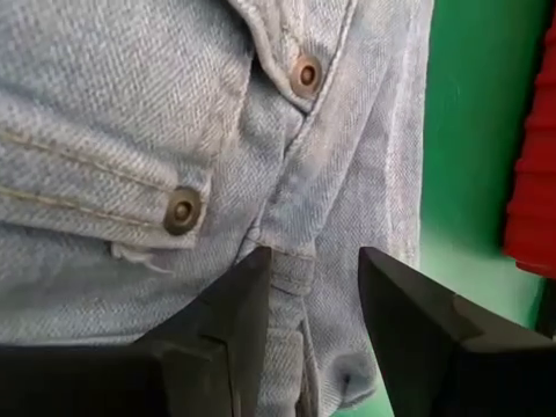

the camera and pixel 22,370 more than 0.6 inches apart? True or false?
true

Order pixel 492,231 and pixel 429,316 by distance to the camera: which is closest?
pixel 429,316

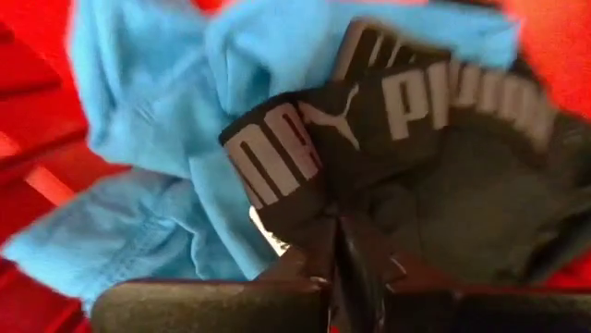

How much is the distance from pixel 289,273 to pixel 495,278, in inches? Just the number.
5

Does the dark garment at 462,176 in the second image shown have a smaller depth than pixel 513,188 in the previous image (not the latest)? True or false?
true

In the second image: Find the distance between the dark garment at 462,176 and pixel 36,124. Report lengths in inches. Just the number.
8

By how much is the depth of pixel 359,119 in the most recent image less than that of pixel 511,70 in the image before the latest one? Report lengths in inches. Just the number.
5

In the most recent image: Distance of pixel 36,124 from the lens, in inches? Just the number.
6

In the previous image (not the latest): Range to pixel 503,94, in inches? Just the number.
9

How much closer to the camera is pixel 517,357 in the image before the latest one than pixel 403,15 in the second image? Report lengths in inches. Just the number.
3

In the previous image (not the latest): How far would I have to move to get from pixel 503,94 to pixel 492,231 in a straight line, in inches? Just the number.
4

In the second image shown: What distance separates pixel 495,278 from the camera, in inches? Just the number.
5

